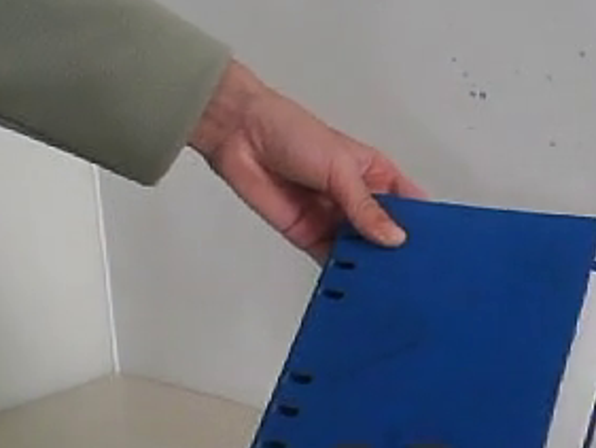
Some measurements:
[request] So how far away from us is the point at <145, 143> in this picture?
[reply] In camera coordinates, the point at <145, 143> has a depth of 50.1 centimeters.
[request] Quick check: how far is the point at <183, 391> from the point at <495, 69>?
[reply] Between the point at <183, 391> and the point at <495, 69>, the distance is 56.2 centimeters.
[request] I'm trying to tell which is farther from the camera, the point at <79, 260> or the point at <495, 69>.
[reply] Of the two, the point at <79, 260> and the point at <495, 69>, the farther is the point at <79, 260>.
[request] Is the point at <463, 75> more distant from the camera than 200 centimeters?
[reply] No
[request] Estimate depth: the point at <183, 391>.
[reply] The z-distance from the camera to the point at <183, 391> is 119.2 centimeters.
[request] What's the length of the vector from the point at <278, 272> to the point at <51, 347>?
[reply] A string stretched from the point at <278, 272> to the point at <51, 347> would measure 31.8 centimeters.
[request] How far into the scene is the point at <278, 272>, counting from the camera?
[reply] The z-distance from the camera to the point at <278, 272> is 105.8 centimeters.
